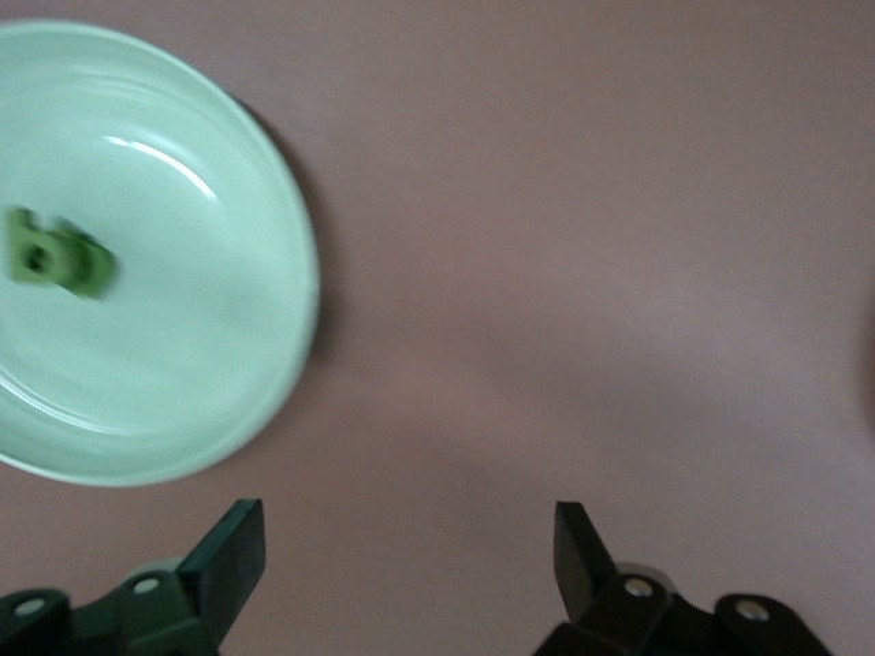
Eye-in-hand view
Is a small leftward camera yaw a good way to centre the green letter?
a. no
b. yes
b
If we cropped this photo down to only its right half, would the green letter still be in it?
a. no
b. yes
a
